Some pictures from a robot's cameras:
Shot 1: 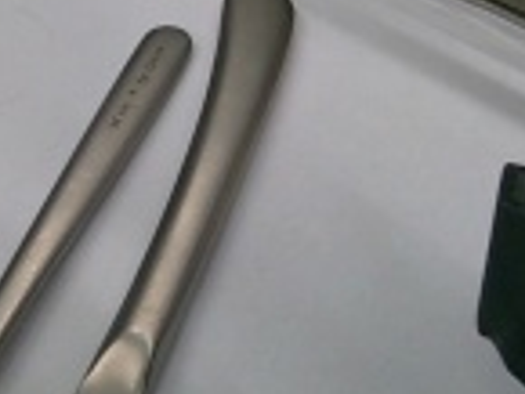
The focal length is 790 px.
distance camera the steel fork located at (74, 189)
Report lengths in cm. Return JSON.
{"result_cm": 16.3}
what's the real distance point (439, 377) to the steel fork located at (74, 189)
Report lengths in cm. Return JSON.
{"result_cm": 7.9}
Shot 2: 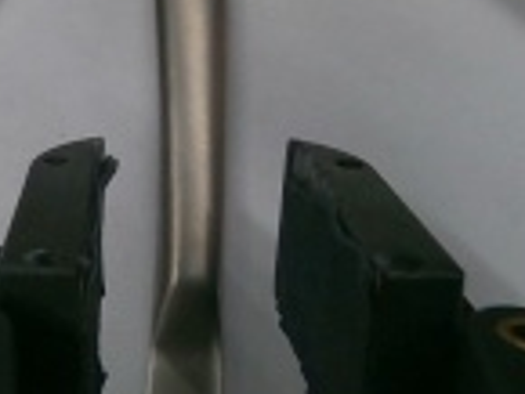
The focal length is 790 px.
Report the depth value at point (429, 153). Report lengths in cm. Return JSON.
{"result_cm": 14.2}
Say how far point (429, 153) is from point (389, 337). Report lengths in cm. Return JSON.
{"result_cm": 7.2}
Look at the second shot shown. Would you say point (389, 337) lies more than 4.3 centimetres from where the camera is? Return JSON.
{"result": true}
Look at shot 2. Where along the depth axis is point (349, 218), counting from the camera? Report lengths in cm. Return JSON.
{"result_cm": 8.3}
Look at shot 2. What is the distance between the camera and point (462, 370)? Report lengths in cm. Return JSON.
{"result_cm": 7.3}
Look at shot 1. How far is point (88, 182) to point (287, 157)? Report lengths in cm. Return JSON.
{"result_cm": 4.3}
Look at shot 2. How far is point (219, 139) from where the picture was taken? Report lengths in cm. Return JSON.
{"result_cm": 13.8}
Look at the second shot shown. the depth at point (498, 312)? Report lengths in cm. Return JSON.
{"result_cm": 7.6}
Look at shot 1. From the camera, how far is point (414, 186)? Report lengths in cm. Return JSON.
{"result_cm": 17.1}
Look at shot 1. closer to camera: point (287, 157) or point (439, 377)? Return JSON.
{"result": "point (439, 377)"}
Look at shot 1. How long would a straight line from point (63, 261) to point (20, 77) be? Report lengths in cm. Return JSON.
{"result_cm": 5.5}
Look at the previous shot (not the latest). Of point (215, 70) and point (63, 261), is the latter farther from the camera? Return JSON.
{"result": false}
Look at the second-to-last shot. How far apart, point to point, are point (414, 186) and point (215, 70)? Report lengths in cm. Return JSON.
{"result_cm": 5.2}
